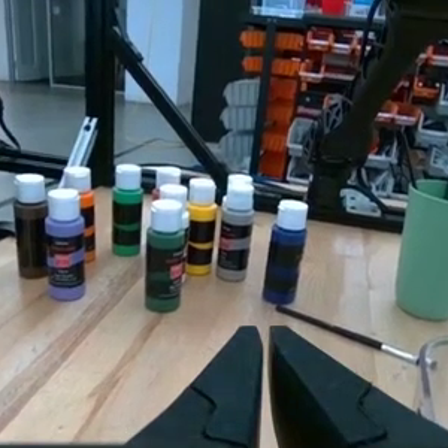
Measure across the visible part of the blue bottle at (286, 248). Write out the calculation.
Real size ≈ 10.2 cm
Edge pixels: (277, 304), (294, 201)
Apparent size = √((294 - 277)² + (304 - 201)²) = 104 px
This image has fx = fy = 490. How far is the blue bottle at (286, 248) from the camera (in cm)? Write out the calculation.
Depth = focal length × real size / apparent size = 490 × 10.2 / 104 = 48.1 cm
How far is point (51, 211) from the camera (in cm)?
41.9
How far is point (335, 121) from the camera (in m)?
0.65
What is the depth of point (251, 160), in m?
2.70
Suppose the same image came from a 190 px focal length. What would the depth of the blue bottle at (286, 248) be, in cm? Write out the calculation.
Depth = focal length × real size / apparent size = 190 × 10.2 / 104 = 18.6 cm
